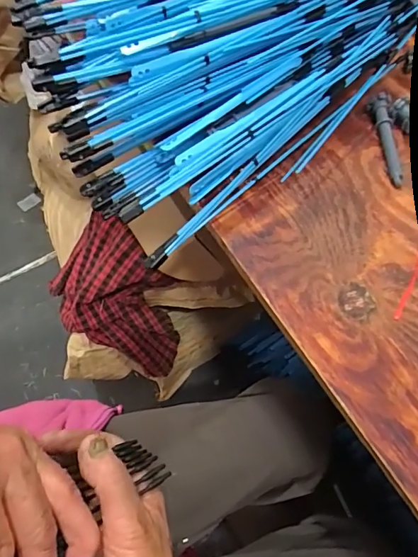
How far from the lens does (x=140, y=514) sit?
0.275 m

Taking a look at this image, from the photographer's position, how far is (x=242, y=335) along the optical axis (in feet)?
3.314

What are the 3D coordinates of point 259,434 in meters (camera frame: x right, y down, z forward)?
(0.056, 0.174, 0.495)

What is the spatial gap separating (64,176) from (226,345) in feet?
1.622

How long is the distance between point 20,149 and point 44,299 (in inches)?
22.05

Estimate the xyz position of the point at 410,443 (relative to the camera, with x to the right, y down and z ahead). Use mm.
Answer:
(133, 109, 293)

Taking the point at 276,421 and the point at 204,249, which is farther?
the point at 204,249

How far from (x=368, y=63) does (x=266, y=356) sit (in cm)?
62.3

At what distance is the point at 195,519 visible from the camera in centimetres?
46.9

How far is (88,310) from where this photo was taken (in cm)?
75.4

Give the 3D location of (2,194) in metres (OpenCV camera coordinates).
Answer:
(-0.641, -0.260, 1.377)

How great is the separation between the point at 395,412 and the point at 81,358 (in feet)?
2.107

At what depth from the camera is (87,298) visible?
72.1 centimetres

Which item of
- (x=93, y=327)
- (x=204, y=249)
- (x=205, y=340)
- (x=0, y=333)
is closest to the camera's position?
(x=204, y=249)

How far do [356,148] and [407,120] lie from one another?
0.178ft

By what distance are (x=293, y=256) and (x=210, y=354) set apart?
66.5cm

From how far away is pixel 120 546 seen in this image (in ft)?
0.872

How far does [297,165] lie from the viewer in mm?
399

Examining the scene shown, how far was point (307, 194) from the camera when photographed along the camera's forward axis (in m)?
0.389

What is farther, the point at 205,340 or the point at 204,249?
the point at 205,340

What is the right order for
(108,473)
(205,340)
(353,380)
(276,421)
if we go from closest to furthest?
(108,473), (353,380), (276,421), (205,340)

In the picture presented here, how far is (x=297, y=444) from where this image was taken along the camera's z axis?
504 millimetres

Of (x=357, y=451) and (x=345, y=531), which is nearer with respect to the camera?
(x=345, y=531)
